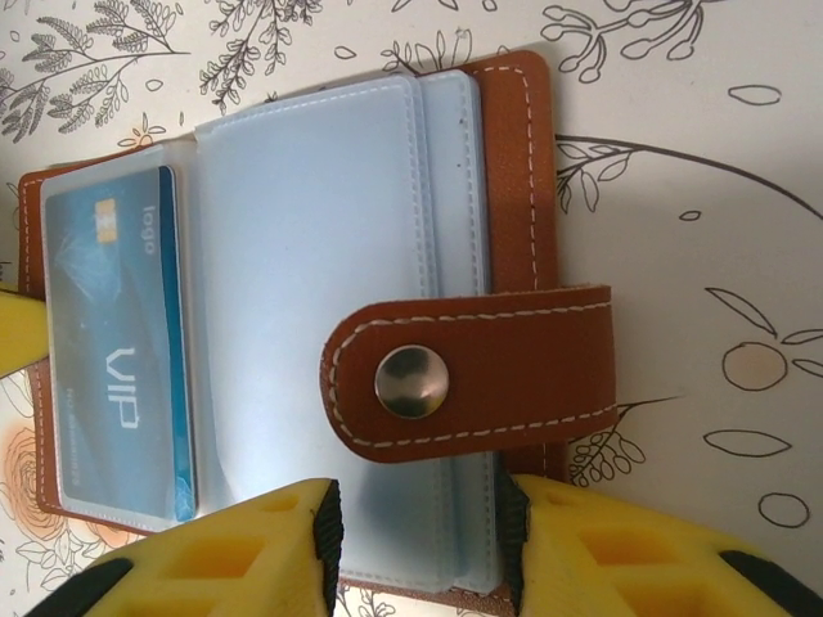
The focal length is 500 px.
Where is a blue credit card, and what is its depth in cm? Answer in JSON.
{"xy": [118, 369], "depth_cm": 12.8}
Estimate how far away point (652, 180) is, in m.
0.08
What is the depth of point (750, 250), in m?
0.08
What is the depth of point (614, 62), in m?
0.08
